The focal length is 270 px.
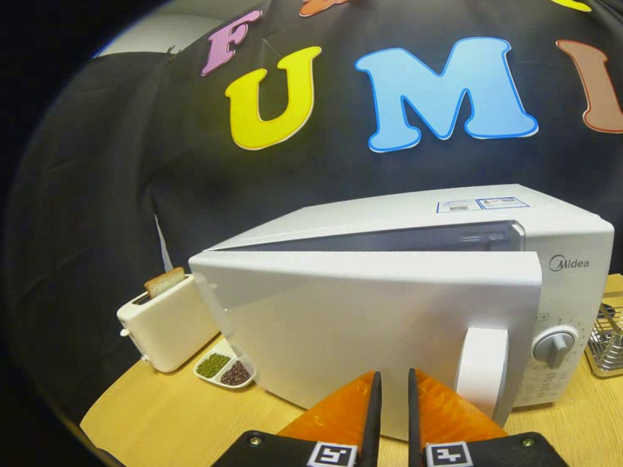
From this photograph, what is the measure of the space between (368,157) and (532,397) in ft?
1.788

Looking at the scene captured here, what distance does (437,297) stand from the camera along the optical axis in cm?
10.7

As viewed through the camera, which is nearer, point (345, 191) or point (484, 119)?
point (484, 119)

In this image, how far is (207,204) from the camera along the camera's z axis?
76.0 cm

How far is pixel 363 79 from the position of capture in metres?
0.498

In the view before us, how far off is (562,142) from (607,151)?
0.113 meters

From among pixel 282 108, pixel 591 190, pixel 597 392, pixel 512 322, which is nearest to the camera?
pixel 512 322

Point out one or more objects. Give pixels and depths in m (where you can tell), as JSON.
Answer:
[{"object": "microwave", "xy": [441, 288], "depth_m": 0.104}, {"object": "toaster", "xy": [164, 323]}]

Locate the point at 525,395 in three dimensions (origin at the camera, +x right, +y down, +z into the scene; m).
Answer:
(0.190, 0.177, 0.151)

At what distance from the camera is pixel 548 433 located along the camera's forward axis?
113 millimetres

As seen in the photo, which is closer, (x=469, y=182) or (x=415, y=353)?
(x=415, y=353)

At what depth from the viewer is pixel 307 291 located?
0.519ft

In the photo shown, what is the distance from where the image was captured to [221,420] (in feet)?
0.959

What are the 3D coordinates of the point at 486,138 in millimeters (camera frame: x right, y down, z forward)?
(306, -221, 405)

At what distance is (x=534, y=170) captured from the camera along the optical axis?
369mm

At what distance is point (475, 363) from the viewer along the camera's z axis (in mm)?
85

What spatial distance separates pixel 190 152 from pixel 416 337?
852 mm

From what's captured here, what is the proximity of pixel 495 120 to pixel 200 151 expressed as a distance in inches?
29.82
